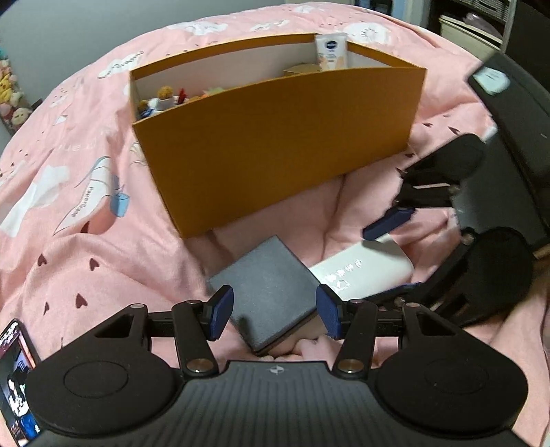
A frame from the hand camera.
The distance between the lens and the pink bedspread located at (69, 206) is 222 millimetres.
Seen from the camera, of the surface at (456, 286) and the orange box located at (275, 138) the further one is the orange box located at (275, 138).
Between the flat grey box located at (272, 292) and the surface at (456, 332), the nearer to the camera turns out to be the surface at (456, 332).
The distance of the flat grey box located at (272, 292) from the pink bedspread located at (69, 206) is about 247 millimetres.
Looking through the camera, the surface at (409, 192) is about 178 millimetres away.
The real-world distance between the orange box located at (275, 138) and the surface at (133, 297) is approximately 162 millimetres.
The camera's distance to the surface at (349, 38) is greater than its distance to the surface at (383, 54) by 255 millimetres.
